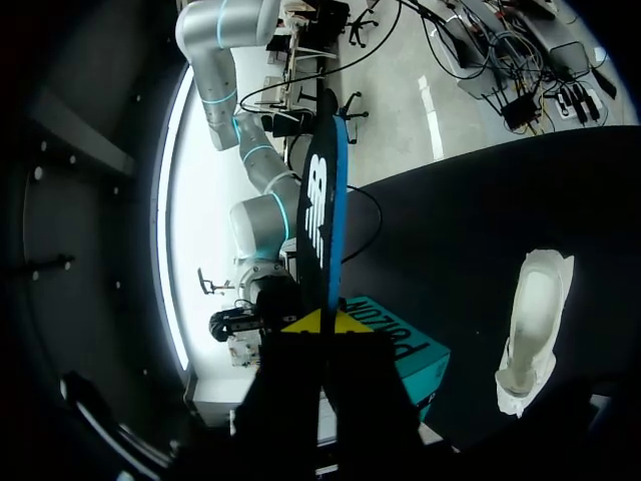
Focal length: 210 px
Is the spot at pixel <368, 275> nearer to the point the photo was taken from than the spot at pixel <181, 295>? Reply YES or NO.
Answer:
YES
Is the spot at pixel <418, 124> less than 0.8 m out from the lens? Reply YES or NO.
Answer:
NO
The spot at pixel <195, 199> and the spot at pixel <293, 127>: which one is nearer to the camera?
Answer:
spot at pixel <293, 127>
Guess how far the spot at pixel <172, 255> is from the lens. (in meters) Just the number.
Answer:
2.60
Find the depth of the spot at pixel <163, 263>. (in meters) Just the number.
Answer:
2.39
